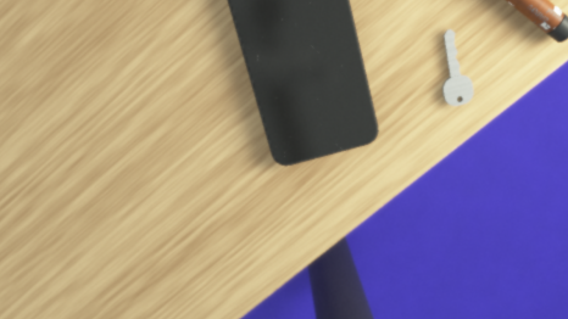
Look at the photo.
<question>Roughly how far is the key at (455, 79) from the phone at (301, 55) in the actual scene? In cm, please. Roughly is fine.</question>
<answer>Around 10 centimeters.</answer>
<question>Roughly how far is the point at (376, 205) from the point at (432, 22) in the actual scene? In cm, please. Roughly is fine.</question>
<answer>Around 13 centimeters.</answer>
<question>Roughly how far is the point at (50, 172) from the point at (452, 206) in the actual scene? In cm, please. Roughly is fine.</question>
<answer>Around 99 centimeters.</answer>
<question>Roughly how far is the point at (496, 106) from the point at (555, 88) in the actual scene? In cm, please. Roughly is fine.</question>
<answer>Around 89 centimeters.</answer>
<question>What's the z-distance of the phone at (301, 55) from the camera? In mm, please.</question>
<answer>Around 380 millimeters.</answer>
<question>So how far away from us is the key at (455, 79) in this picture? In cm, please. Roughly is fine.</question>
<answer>Around 39 centimeters.</answer>
